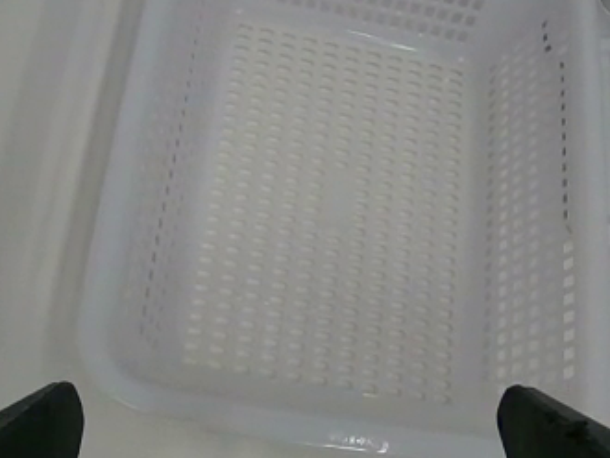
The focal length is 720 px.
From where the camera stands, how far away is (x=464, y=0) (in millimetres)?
517

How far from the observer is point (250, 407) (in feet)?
1.066

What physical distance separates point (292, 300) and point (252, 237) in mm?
49

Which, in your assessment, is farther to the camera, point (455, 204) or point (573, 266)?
point (455, 204)

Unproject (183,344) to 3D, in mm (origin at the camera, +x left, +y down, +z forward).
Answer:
(73, 69, 428)

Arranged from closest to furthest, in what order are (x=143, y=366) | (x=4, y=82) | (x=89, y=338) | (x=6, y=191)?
(x=89, y=338) < (x=143, y=366) < (x=6, y=191) < (x=4, y=82)

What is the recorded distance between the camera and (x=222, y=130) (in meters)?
0.493

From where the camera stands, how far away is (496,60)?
1.758 feet

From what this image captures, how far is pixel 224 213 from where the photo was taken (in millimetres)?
468

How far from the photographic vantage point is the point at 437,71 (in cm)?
54.4

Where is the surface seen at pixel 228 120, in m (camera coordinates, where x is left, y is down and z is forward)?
(0.052, -0.072, 0.496)

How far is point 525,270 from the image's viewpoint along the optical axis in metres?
0.442

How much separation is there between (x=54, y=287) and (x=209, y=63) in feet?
0.613

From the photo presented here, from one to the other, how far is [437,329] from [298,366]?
0.312 feet

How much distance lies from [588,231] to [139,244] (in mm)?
242

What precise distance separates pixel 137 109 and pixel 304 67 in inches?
7.09

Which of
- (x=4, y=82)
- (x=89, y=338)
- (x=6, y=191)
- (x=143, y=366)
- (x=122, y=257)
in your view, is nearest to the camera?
(x=89, y=338)

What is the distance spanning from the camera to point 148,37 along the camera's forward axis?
39.4 centimetres

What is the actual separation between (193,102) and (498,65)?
22.2 centimetres

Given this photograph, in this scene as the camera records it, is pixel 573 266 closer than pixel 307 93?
Yes

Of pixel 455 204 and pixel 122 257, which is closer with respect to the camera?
pixel 122 257

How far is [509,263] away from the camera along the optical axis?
46.3 cm

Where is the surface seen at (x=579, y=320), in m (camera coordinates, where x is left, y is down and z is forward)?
(-0.146, 0.049, 0.380)
